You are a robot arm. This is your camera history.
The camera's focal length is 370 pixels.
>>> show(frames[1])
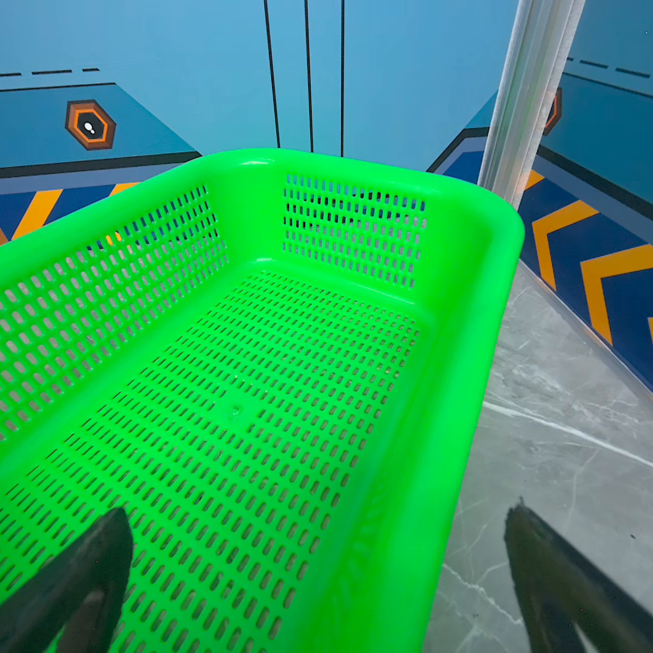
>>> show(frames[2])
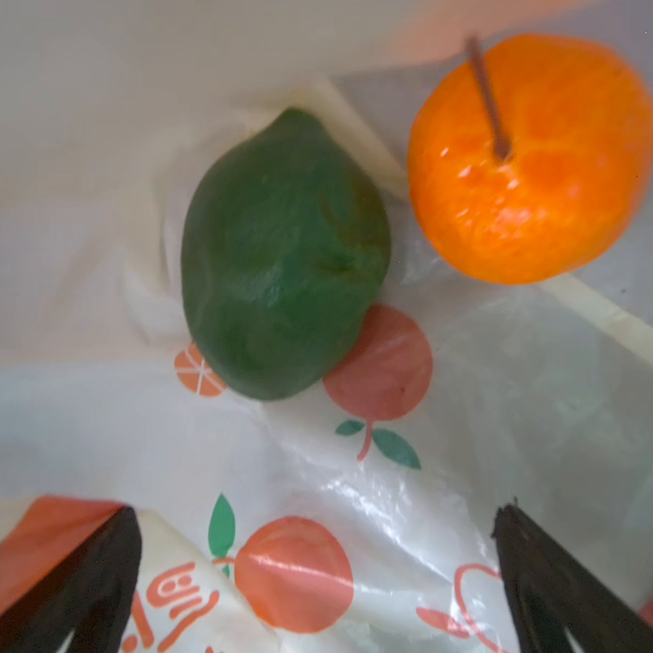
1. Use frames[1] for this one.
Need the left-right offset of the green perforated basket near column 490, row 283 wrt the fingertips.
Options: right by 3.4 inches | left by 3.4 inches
right by 3.4 inches
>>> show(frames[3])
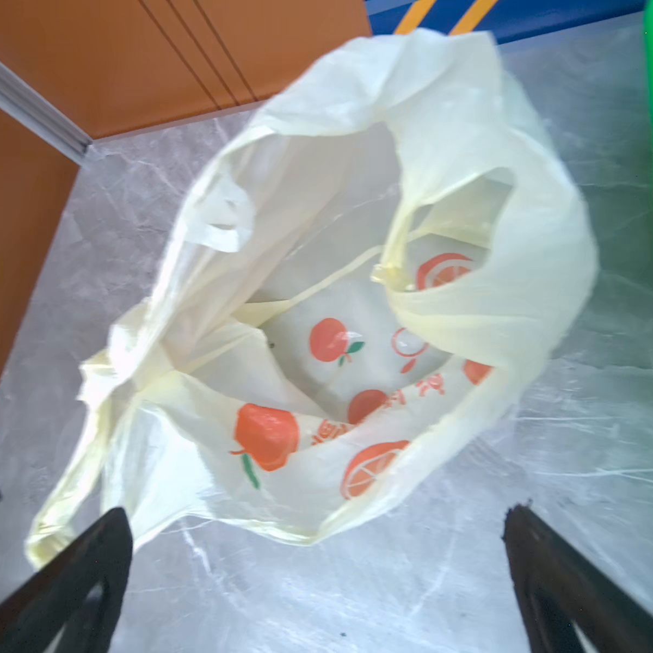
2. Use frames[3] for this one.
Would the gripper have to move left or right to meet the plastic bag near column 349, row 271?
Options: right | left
right
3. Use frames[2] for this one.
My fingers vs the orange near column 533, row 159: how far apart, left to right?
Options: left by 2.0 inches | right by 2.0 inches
right by 2.0 inches
